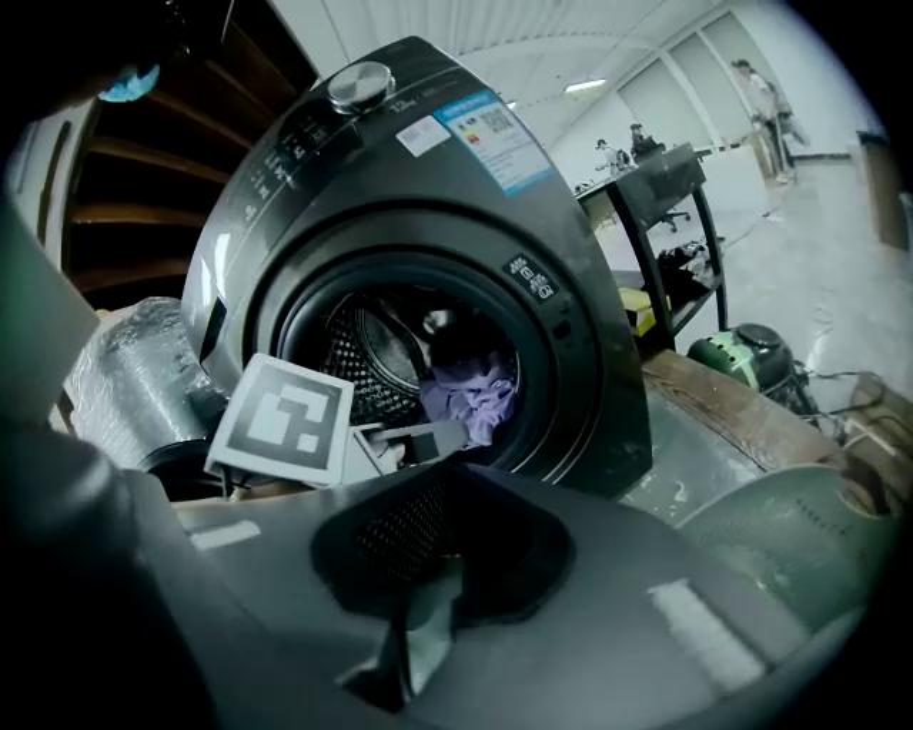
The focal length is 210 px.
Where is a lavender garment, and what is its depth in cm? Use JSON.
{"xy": [471, 391], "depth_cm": 36.7}
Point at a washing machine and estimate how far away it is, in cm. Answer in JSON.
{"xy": [397, 214], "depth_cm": 16.5}
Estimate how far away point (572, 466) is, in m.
0.282
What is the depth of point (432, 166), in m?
0.144
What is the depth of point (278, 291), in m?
0.191
